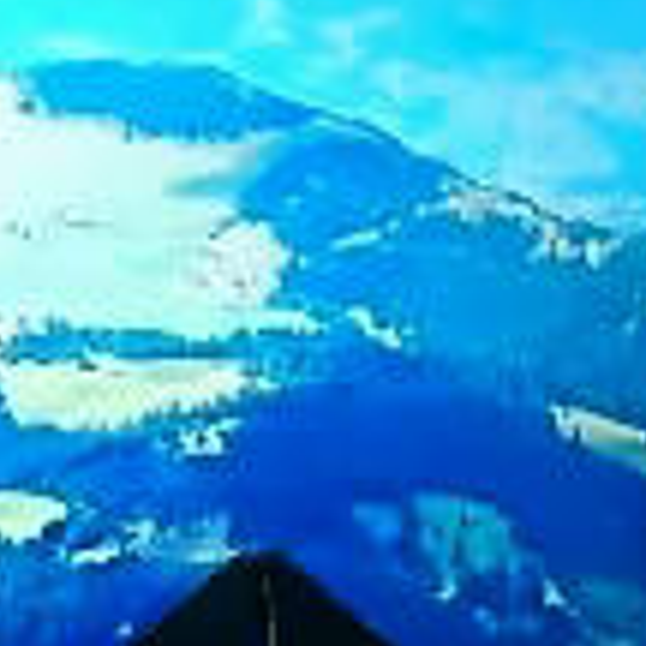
measured depth of pixel 104,607: 31.8 centimeters
depth at pixel 320,499: 33.4 centimeters
camera range to pixel 242,56: 34.1 centimeters
viewer distance to pixel 499,463: 34.4 centimeters
pixel 290,134 range from camera: 34.2 centimeters
depth of pixel 349,80: 34.7 centimeters
